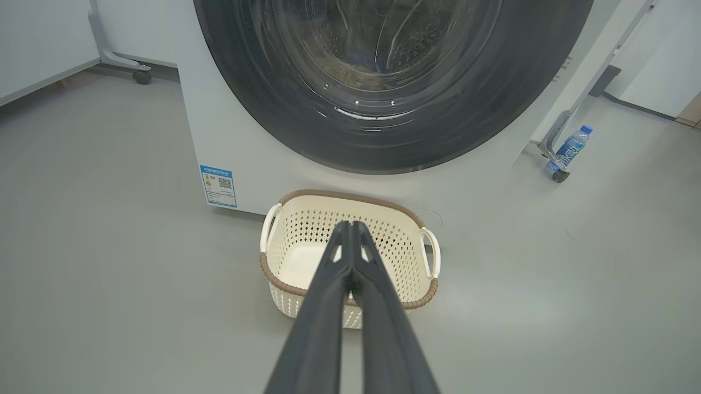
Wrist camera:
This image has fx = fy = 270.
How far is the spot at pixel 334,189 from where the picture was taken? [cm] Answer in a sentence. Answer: The z-distance from the camera to the spot at pixel 334,189 is 54.1 centimetres.
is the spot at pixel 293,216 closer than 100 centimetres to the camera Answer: Yes
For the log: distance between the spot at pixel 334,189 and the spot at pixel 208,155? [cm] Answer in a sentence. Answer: Going straight from the spot at pixel 334,189 to the spot at pixel 208,155 covers 25.4 centimetres.
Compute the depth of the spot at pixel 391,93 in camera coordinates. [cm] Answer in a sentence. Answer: The spot at pixel 391,93 has a depth from the camera of 43.5 centimetres.
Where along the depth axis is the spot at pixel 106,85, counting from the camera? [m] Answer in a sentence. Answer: The depth of the spot at pixel 106,85 is 0.972 metres.
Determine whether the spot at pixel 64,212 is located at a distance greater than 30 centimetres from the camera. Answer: Yes
